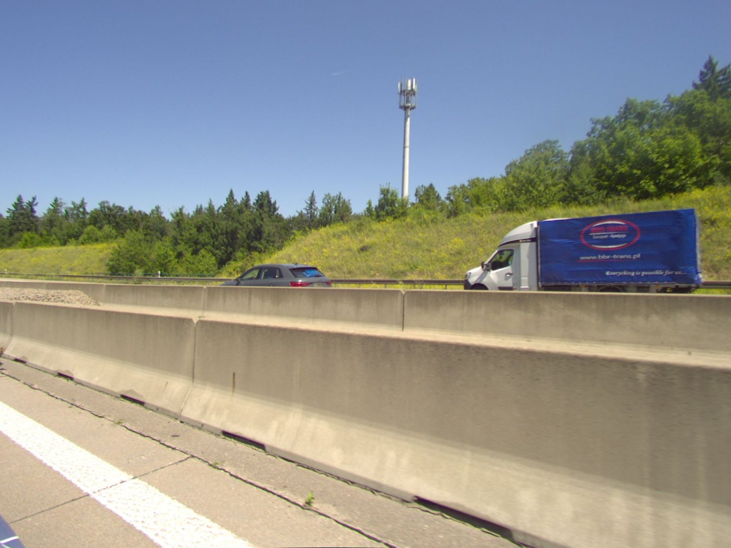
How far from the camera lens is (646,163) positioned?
1195 inches

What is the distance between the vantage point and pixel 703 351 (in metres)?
5.46

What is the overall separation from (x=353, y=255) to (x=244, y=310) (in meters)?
27.2

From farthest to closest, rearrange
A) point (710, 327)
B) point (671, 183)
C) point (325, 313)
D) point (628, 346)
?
point (671, 183) → point (325, 313) → point (628, 346) → point (710, 327)

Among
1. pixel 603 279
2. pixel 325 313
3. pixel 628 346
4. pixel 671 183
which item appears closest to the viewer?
pixel 628 346

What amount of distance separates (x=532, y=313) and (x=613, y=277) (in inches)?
388

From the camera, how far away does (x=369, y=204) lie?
48612 mm

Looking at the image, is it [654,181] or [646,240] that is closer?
[646,240]

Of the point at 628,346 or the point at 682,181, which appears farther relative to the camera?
the point at 682,181

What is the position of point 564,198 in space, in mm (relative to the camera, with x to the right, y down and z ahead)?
(14192, -5268, 33724)

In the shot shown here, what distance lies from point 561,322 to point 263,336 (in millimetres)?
5949

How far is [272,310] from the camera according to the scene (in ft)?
32.2

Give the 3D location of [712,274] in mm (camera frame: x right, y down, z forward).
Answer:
(9623, 6, 13404)

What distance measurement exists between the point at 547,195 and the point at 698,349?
30977 millimetres

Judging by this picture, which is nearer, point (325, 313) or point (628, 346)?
point (628, 346)

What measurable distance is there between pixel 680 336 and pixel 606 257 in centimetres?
1020

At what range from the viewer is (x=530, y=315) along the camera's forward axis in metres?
6.60

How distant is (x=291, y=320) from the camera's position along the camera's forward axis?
940cm

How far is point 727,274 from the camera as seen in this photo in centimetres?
1320

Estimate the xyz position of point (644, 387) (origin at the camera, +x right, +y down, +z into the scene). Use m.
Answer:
(1.34, 0.53, 2.31)

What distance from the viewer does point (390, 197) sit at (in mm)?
43410

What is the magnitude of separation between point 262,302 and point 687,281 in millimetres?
12070

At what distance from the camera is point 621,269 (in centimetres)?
1466
